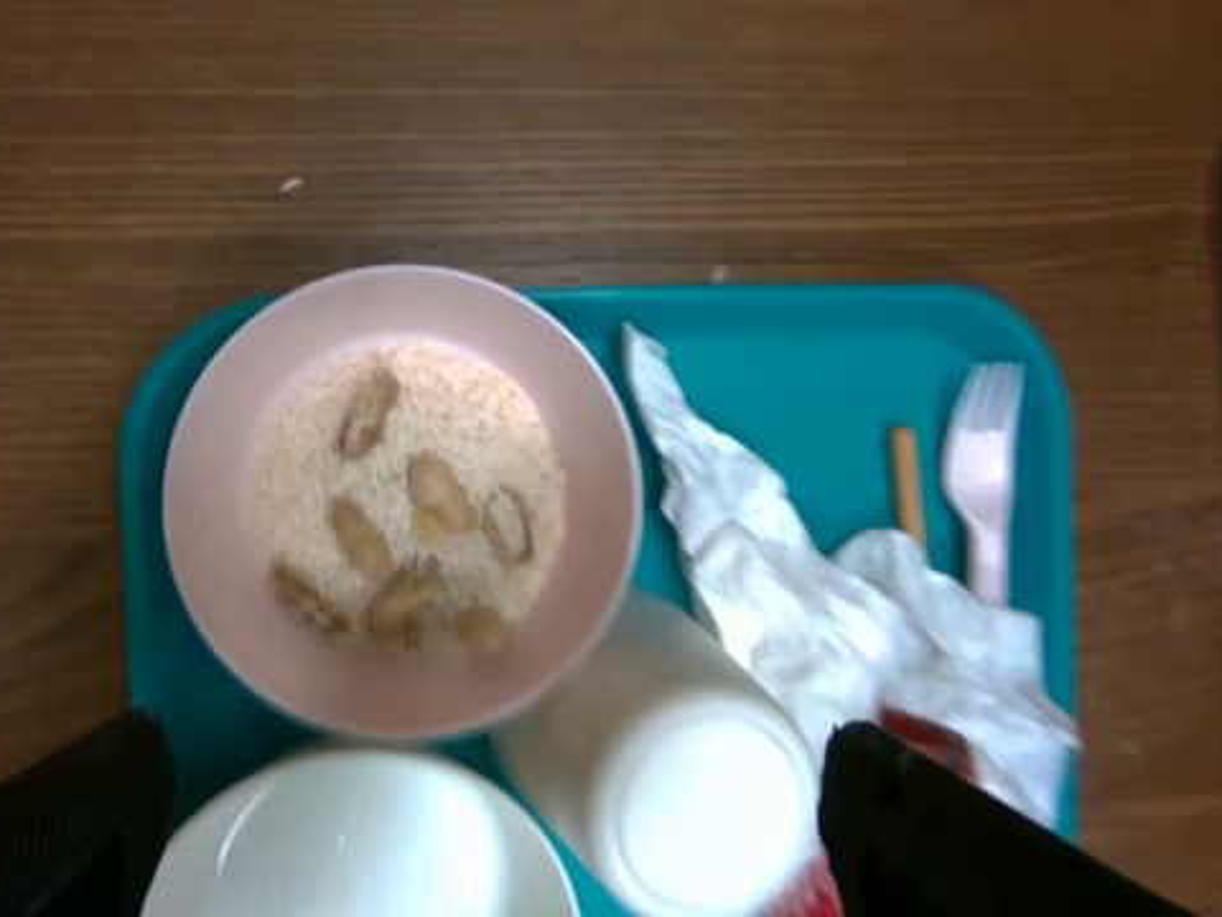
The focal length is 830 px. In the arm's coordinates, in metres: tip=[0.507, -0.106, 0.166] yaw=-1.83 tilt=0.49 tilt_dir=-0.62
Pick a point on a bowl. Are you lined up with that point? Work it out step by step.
Bowl: pixel (372, 691)
Spot straight below the gripper: (405, 579)
Error right in the picture ≈ -0.009 m
Error up in the picture ≈ -0.028 m
Picture right, in the arm's axes = (cos(yaw), sin(yaw)) = (cos(-1.83), sin(-1.83)) = (-0.256, -0.967)
Picture up, in the arm's axes = (-sin(yaw), cos(yaw)) = (0.967, -0.256)
Move = error right · picture right + error up · picture up = -0.009 · (-0.256, -0.967) + (-0.028) · (0.967, -0.256) = (-0.025, 0.016) m
New position = tip + move = (0.507, -0.106) + (-0.025, 0.016) = (0.482, -0.090) m
Length of the move = √((-0.025)² + 0.016²) = 0.030 m
Lined up (within 0.02 m)? 0.030 ≥ 0.02, so no
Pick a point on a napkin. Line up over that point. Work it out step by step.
Napkin: pixel (859, 632)
Spot straight below the gripper: (405, 579)
Error right in the picture ≈ 0.138 m
Error up in the picture ≈ -0.017 m
Picture right, in the arm's axes = (cos(yaw), sin(yaw)) = (cos(-1.83), sin(-1.83)) = (-0.256, -0.967)
Picture up, in the arm's axes = (-sin(yaw), cos(yaw)) = (0.967, -0.256)
Move = error right · picture right + error up · picture up = 0.138 · (-0.256, -0.967) + (-0.017) · (0.967, -0.256) = (-0.052, -0.129) m
New position = tip + move = (0.507, -0.106) + (-0.052, -0.129) = (0.455, -0.235) m
Length of the move = √((-0.052)² + (-0.129)²) = 0.139 m
Already lined up (within 0.02 m)? 0.139 ≥ 0.02, so no
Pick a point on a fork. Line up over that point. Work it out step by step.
Fork: pixel (976, 475)
Spot straight below the gripper: (405, 579)
Error right in the picture ≈ 0.195 m
Error up in the picture ≈ 0.031 m
Picture right, in the arm's axes = (cos(yaw), sin(yaw)) = (cos(-1.83), sin(-1.83)) = (-0.256, -0.967)
Picture up, in the arm's axes = (-sin(yaw), cos(yaw)) = (0.967, -0.256)
Move = error right · picture right + error up · picture up = 0.195 · (-0.256, -0.967) + 0.031 · (0.967, -0.256) = (-0.020, -0.197) m
New position = tip + move = (0.507, -0.106) + (-0.020, -0.197) = (0.487, -0.303) m
Length of the move = √((-0.020)² + (-0.197)²) = 0.198 m
Already lined up (within 0.02 m)? 0.198 ≥ 0.02, so no
